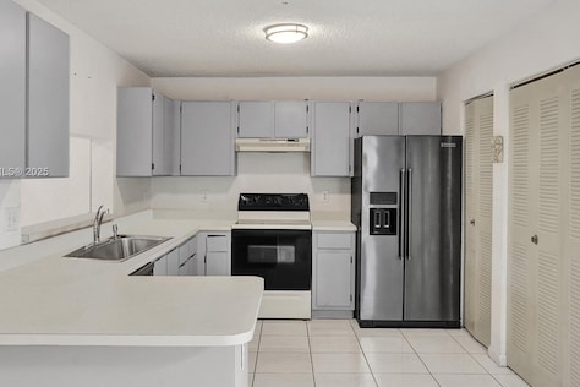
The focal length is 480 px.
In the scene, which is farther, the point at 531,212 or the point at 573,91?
the point at 531,212

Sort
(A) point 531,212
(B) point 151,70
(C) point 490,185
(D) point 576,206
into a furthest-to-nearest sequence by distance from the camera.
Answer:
(B) point 151,70
(C) point 490,185
(A) point 531,212
(D) point 576,206

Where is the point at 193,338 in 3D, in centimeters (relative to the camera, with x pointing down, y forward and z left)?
(47, 157, 31)

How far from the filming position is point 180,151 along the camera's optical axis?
4.82 metres

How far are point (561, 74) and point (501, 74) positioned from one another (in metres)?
0.76

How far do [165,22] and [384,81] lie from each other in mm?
2690

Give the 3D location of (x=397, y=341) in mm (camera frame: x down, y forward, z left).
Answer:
(1222, 4065, -889)

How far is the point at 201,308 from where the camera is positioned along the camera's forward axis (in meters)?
1.86

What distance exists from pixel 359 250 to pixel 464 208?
102 cm

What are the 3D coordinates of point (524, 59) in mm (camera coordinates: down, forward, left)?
(-883, 3147, -1541)

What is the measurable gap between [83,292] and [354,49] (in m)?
2.83

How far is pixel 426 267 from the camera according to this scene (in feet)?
14.4

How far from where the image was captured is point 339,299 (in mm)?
4613

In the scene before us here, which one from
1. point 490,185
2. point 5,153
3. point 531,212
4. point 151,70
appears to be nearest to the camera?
point 5,153

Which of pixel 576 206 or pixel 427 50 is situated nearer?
pixel 576 206

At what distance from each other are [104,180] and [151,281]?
1.92 m

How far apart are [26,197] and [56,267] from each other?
470 mm

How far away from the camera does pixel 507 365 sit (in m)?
3.50

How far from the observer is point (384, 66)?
15.1 feet

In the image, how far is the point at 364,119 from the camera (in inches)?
189

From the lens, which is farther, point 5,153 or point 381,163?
point 381,163

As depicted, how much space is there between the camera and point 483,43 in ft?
12.1

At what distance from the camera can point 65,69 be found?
7.98 feet
